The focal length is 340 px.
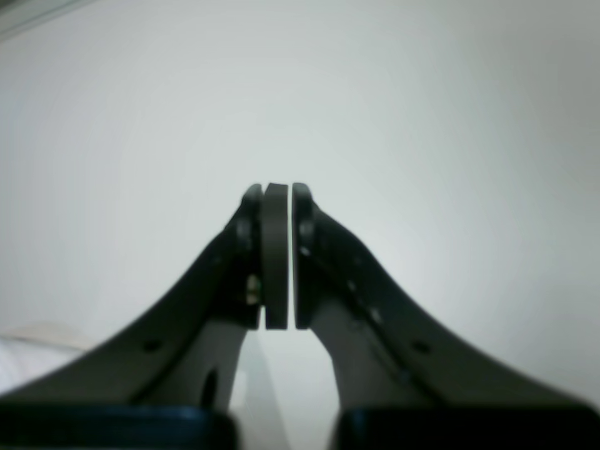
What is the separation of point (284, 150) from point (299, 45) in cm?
11.3

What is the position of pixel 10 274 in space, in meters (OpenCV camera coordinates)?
(-0.270, 0.046, 0.322)

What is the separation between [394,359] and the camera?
2.21 inches

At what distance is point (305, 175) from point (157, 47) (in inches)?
10.08

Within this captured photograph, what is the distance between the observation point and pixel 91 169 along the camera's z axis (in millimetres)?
340

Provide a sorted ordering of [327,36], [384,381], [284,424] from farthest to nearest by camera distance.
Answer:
1. [327,36]
2. [284,424]
3. [384,381]

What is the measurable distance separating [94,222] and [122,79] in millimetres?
171

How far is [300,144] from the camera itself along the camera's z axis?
274mm

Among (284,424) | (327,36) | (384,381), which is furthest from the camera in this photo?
(327,36)

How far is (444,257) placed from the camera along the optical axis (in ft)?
0.69

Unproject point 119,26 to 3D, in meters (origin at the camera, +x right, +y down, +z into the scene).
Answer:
(-0.220, -0.242, 0.420)

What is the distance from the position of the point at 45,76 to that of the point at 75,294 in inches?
12.15

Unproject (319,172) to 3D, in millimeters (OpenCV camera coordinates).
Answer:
(15, -40, 260)

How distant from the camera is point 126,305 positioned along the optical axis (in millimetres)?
270

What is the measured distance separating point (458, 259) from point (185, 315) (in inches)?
7.27

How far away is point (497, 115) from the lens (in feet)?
0.76

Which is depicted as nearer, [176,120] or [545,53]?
[545,53]

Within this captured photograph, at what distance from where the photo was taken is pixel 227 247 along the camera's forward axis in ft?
0.29

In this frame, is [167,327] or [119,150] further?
[119,150]

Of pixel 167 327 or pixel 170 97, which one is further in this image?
pixel 170 97

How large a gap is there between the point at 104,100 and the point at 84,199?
120 millimetres

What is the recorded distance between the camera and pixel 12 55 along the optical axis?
1.552ft

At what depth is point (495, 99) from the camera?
237mm
